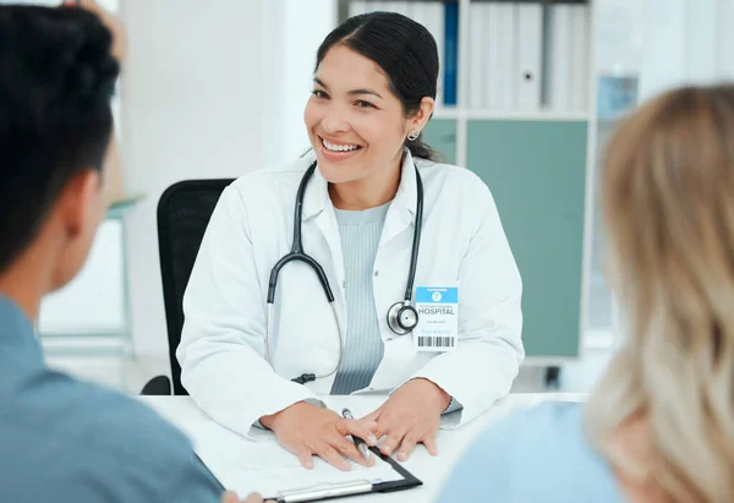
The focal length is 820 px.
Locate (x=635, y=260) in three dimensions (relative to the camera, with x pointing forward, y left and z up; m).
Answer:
(0.61, -0.20, -0.01)

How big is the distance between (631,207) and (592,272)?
3910 millimetres

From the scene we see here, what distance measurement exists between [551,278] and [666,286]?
2544 millimetres

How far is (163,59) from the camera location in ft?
10.9

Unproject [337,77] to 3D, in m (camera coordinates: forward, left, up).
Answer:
(1.62, 0.06, 0.34)

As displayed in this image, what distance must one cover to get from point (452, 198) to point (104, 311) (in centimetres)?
246

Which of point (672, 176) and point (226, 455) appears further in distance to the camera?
point (226, 455)

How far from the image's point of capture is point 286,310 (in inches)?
62.4

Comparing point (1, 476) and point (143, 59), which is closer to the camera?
point (1, 476)

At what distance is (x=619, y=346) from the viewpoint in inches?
26.2

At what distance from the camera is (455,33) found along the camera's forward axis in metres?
2.99

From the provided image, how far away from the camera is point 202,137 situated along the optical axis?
3361mm

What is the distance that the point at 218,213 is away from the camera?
1.61m

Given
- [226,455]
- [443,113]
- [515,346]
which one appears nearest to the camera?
[226,455]

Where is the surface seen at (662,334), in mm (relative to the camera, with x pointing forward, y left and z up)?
(595, -214, -60)

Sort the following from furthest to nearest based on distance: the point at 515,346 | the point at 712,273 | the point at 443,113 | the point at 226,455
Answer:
the point at 443,113, the point at 515,346, the point at 226,455, the point at 712,273

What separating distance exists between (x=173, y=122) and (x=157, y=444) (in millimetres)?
2875

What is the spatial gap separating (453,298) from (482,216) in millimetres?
223

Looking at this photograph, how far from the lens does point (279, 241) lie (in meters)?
1.62

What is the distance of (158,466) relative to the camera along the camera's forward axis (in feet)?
2.09

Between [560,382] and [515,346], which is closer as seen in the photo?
[515,346]

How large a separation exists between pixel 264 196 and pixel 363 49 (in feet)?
1.15

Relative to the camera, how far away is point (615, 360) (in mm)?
643
